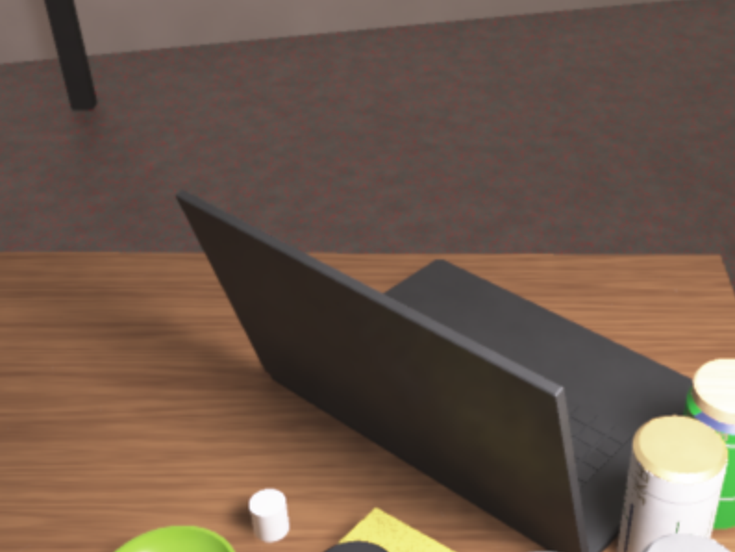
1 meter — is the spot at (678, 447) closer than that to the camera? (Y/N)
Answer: Y.
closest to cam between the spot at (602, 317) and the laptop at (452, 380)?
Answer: laptop at (452, 380)
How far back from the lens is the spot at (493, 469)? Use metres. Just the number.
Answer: 0.733
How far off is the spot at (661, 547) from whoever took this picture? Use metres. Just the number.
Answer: 0.611
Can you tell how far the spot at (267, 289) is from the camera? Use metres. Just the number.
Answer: 0.802
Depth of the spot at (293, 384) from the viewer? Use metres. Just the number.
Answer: 0.922
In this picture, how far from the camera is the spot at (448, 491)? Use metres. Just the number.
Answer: 0.826
